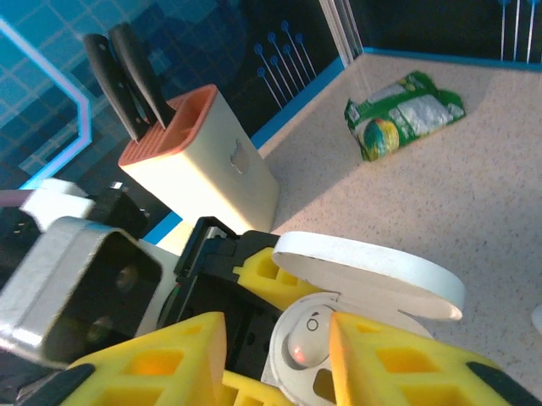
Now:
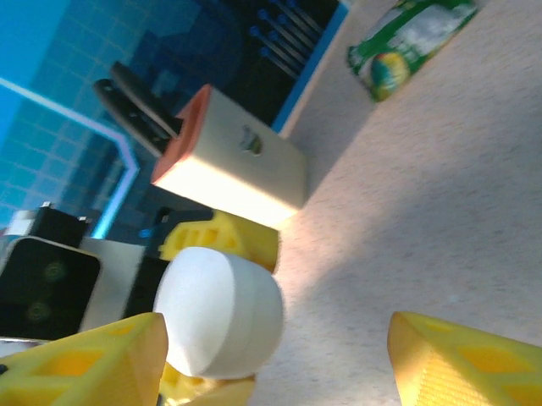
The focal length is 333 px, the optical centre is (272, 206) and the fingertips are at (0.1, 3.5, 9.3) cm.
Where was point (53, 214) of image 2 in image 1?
[124, 201]
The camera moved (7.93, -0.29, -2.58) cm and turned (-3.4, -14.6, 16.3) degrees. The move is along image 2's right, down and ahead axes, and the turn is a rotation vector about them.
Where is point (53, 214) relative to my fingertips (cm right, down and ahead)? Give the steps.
Same point in image 1: (124, 201)
Lens distortion: small
Without the rotation = (124, 201) rotated by (3.4, 14.6, -16.3) degrees = (218, 210)
Parallax in x = 218 - 53 = 165 px
Pixels from centre = 218 - 272 = -54 px
Depth = (focal length * move right - pixels from centre * move ahead) / parallax = (333 * 7.93 - (-54) * (-2.58)) / 165 = (2640.69 - 139.32) / 165 = 2501.37 / 165 = 15.2 cm
Right of the camera = (x - centre x) * depth / focal length = (53 - 272) * 15.2 / 333 = -10.0 cm
Down from the camera = (y - centre y) * depth / focal length = (214 - 206) * 15.2 / 333 = 0.4 cm
Offset = (right, down, depth) - fingertips = (-10.0, 0.4, 15.2) - (0.1, 3.5, 9.3) = (-10.1, -3.1, 5.9) cm
If I closed now, would that point be between the fingertips? no
